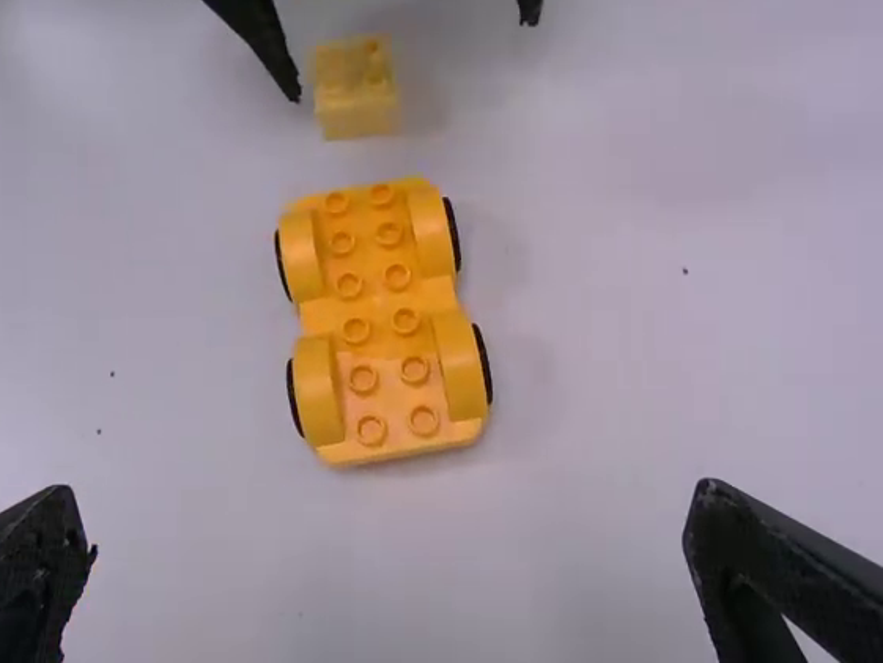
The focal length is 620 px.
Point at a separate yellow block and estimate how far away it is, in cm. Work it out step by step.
Pixel: (356, 96)
Edges: (350, 40), (360, 136)
Size in the image = sqrt((360 - 350)^2 + (136 - 40)^2) = 97 px
Real size ≈ 3.8 cm
Depth = focal length * real size / size in the image = 620 * 3.8 / 97 = 24.3 cm
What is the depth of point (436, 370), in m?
0.189
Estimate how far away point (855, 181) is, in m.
0.224
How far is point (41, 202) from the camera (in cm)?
25.8
